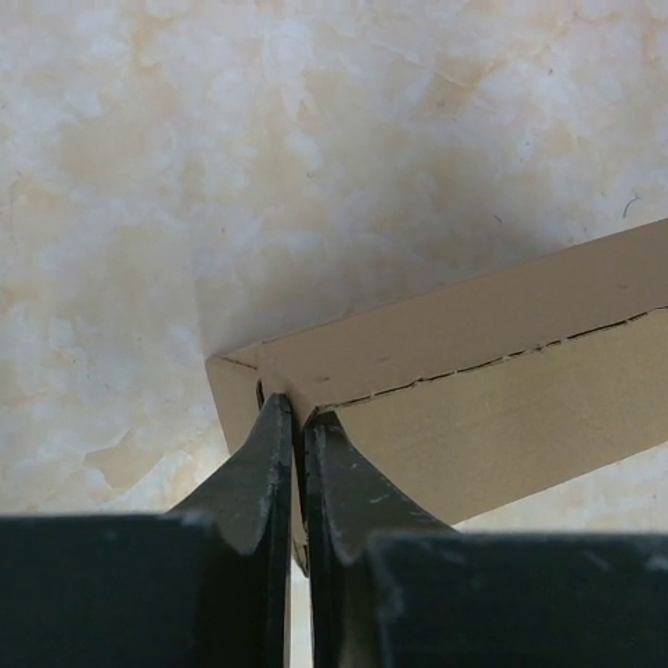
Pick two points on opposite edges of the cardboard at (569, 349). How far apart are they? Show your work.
Actual size ≈ 7.3 cm
Opposite edges: (541, 258), (605, 465)
Size in pixels = √((605 - 541)² + (465 - 258)²) = 217 px
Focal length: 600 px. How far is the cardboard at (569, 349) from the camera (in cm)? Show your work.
Distance from the camera = focal length · actual size / size in pixels = 600 · 7.3 / 217 = 20.2 cm
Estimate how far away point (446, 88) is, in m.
0.388
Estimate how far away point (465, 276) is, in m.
0.390
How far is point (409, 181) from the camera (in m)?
0.382
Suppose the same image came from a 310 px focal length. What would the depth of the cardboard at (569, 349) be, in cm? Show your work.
Distance from the camera = focal length · actual size / size in pixels = 310 · 7.3 / 217 = 10.4 cm
